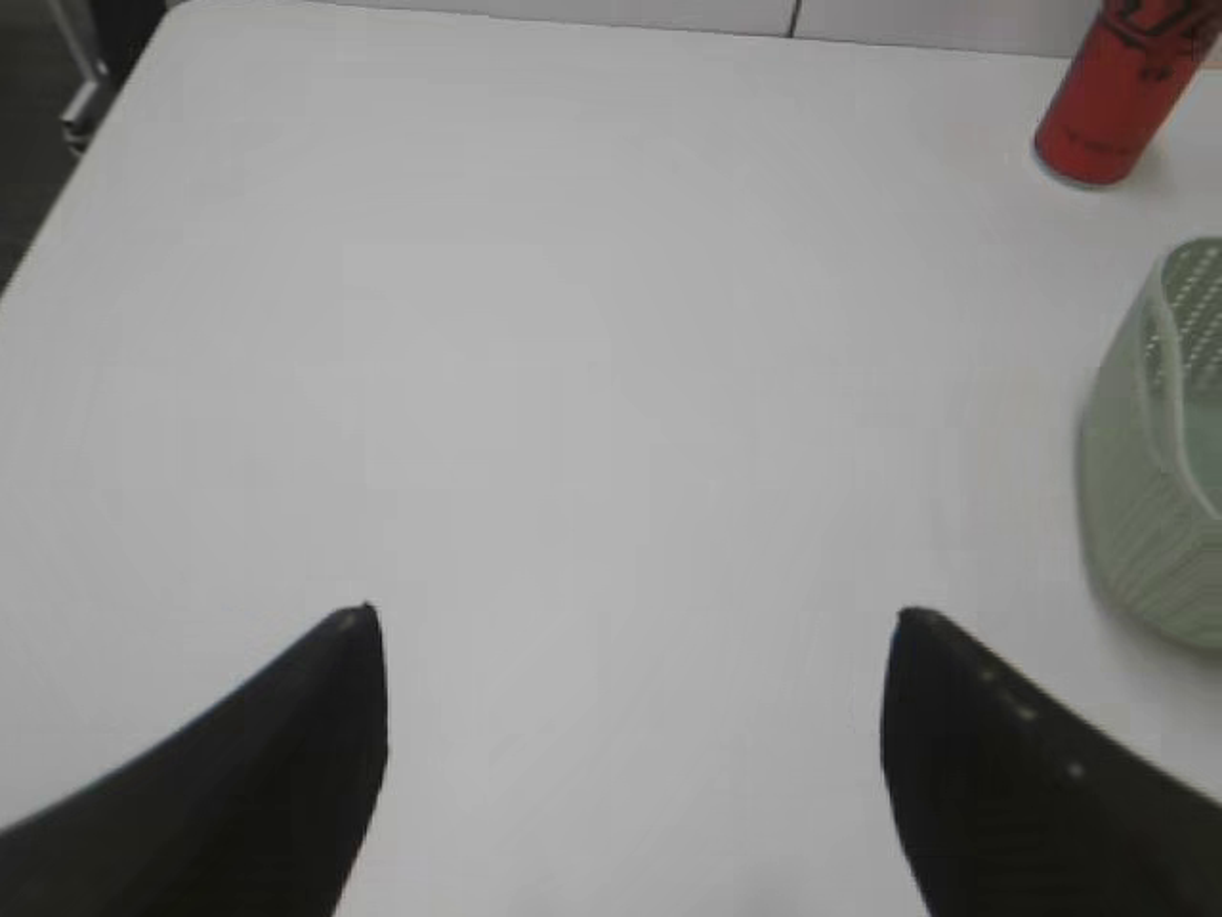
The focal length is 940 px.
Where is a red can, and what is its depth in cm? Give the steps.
Location: (1121, 86)
Opposite edges: (1076, 56), (1172, 106)
Size in pixels = √((1172 - 1076)² + (106 - 56)²) = 108 px
Actual size ≈ 5.7 cm
Distance = focal length · actual size / size in pixels = 940 · 5.7 / 108 = 49.6 cm
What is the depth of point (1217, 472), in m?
0.424
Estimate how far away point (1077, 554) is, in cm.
41.0
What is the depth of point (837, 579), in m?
0.393
